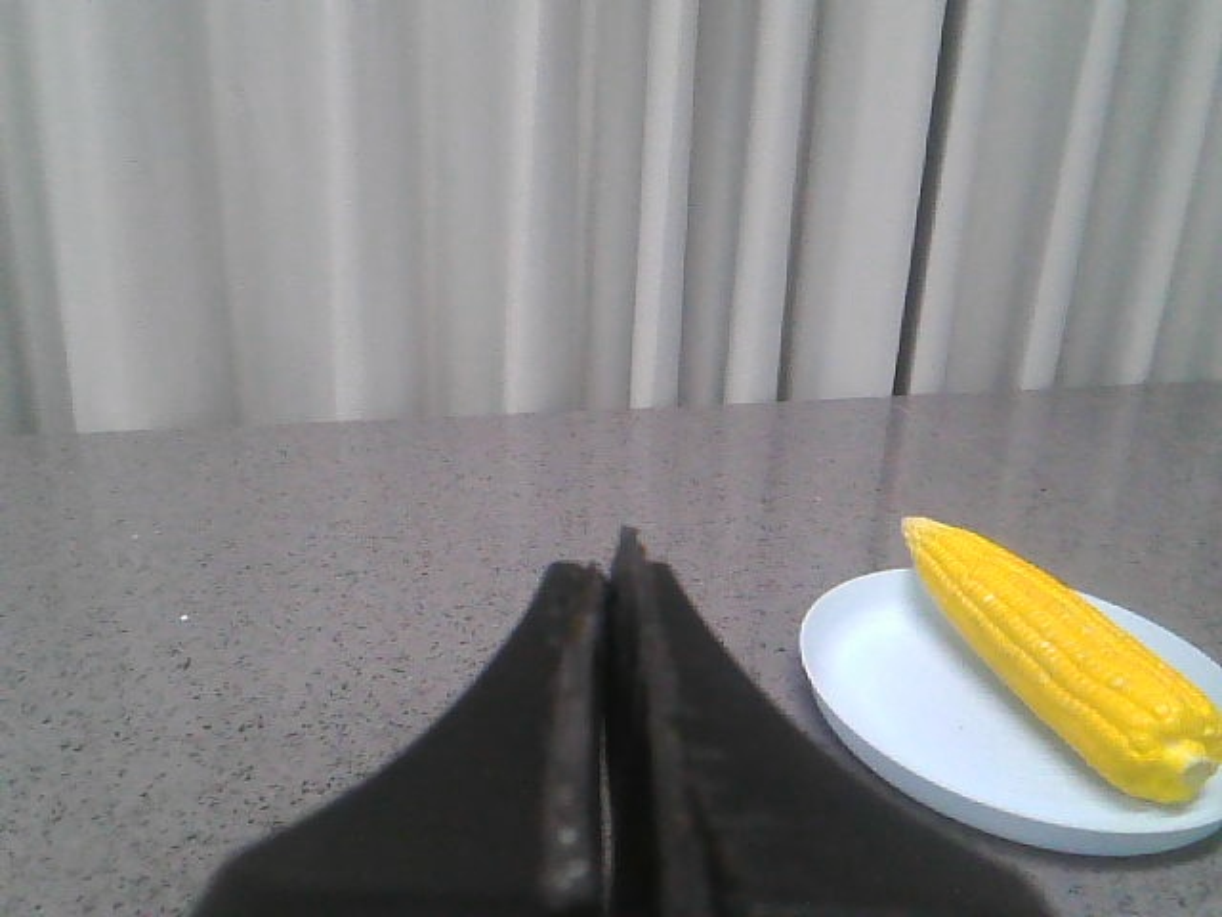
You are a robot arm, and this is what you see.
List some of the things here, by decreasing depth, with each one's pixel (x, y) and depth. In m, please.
white plate: [892, 679], 0.425 m
yellow corn cob: [1129, 713], 0.346 m

